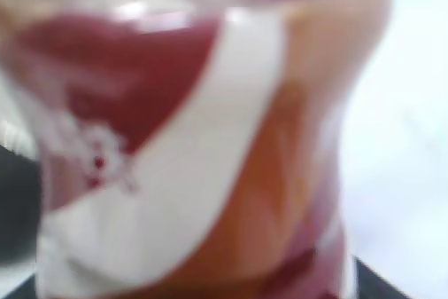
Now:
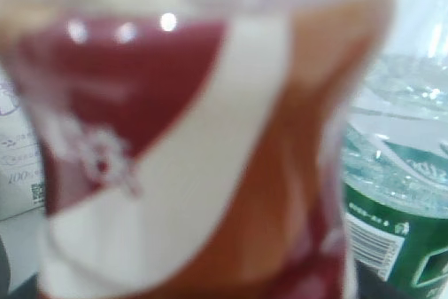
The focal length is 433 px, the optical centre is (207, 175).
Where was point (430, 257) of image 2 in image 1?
out of view
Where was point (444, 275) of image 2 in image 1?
out of view
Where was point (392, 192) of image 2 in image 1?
out of view
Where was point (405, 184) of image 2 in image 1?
out of view
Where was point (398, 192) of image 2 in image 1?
out of view
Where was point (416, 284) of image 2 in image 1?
out of view
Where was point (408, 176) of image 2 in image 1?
out of view
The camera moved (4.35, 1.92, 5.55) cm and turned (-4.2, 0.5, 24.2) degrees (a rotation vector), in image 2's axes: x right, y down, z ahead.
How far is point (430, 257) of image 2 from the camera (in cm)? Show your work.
In image 1: out of view, so can't triangulate
Depth by eye ≈ 14.6 cm
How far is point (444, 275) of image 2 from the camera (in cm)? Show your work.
In image 1: out of view, so can't triangulate
Depth by eye ≈ 15.6 cm
